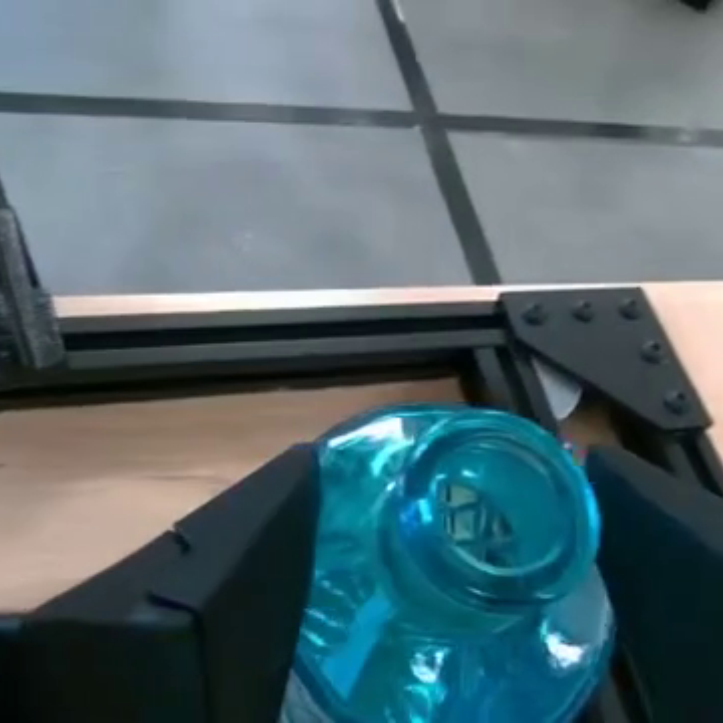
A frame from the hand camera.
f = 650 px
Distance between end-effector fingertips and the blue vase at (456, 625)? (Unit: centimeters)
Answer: 2.4 centimeters
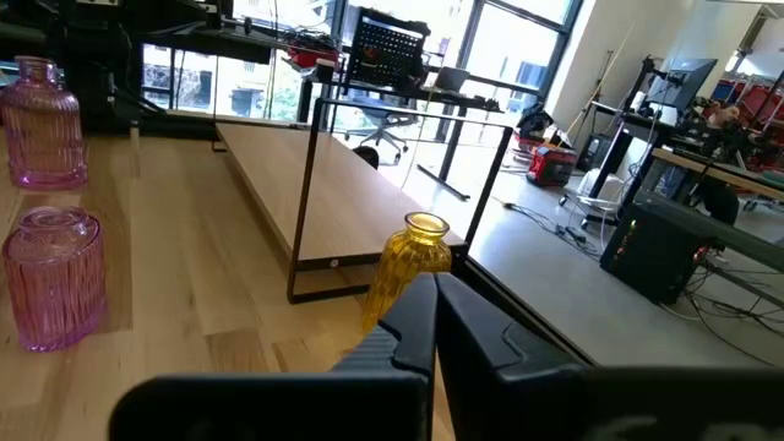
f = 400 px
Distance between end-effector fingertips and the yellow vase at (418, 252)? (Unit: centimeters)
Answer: 19.7 centimeters
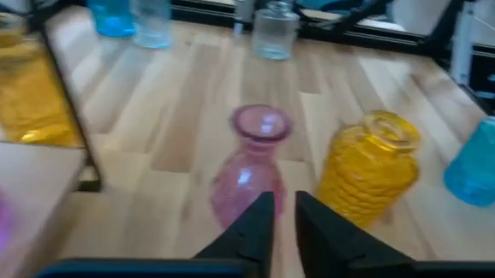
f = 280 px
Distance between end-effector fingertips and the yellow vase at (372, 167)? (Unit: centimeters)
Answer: 11.9 centimeters
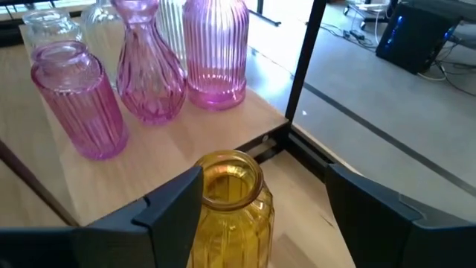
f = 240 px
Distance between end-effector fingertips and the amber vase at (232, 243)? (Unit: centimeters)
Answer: 4.1 centimeters
